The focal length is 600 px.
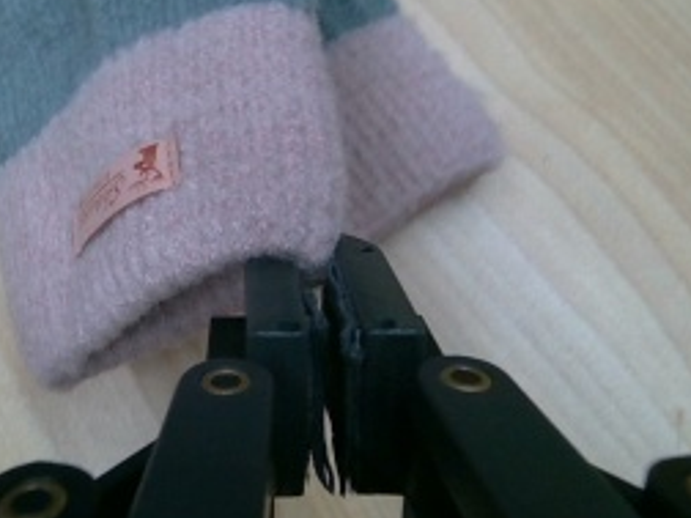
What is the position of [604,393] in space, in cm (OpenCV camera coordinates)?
(6.7, 3.5, 16.9)

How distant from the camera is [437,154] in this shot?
0.547ft

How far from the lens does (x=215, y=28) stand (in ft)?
0.39

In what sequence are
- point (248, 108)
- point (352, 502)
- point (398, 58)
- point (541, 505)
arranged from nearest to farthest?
1. point (541, 505)
2. point (248, 108)
3. point (352, 502)
4. point (398, 58)

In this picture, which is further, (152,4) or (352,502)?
(352,502)

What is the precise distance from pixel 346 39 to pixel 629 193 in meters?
0.09

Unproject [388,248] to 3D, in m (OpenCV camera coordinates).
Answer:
(0.011, -0.003, 0.168)

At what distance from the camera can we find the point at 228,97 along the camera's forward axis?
10.7 cm

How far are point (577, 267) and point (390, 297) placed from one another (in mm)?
106

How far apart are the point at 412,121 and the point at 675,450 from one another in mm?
110

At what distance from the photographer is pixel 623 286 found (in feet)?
0.58

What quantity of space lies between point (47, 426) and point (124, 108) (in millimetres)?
87

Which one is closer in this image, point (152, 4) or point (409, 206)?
point (152, 4)

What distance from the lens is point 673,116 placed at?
18.8 centimetres

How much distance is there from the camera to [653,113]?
187 millimetres

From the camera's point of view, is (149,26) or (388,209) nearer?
(149,26)

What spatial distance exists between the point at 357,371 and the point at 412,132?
104 millimetres

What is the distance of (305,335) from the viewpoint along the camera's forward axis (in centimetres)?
7.6

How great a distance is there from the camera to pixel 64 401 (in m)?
0.15

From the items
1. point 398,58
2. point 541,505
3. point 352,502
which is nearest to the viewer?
point 541,505

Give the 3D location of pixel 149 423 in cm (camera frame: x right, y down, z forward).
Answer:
(-5.0, 4.2, 14.8)

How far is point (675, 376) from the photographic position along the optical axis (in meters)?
0.17
